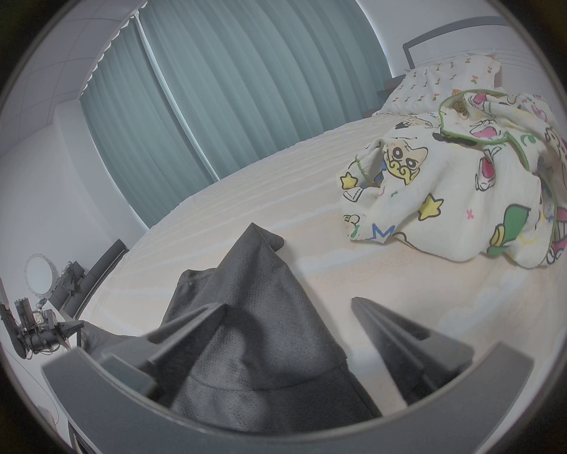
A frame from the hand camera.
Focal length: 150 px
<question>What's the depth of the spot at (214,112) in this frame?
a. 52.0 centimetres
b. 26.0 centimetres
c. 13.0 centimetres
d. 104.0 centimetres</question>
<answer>d</answer>
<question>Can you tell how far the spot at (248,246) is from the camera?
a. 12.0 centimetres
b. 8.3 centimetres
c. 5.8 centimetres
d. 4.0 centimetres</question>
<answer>a</answer>
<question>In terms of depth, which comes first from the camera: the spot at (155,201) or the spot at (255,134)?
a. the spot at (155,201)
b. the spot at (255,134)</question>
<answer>b</answer>
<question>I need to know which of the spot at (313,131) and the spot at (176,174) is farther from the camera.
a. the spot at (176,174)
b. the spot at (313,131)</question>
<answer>a</answer>
